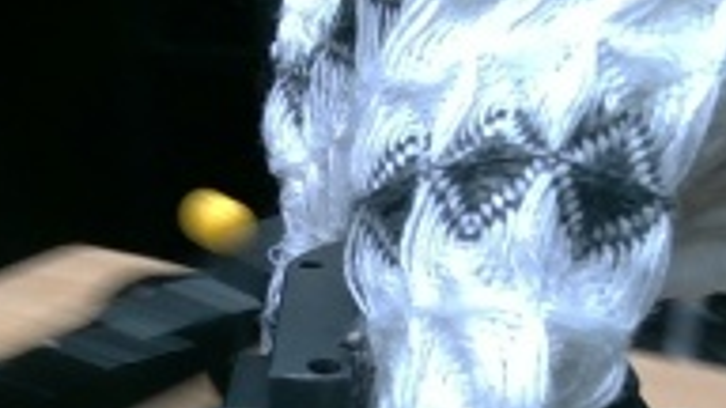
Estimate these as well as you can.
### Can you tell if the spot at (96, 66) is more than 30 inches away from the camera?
yes

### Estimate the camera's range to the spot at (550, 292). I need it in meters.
0.071

